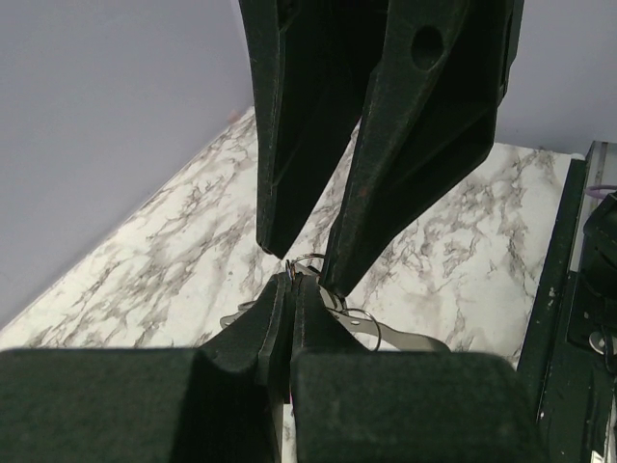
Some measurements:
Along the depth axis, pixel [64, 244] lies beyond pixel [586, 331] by 222 millimeters.
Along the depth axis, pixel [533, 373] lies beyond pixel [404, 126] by 335 millimeters.
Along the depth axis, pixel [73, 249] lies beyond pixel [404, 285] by 149 millimeters.
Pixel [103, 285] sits 638 millimeters from the camera.
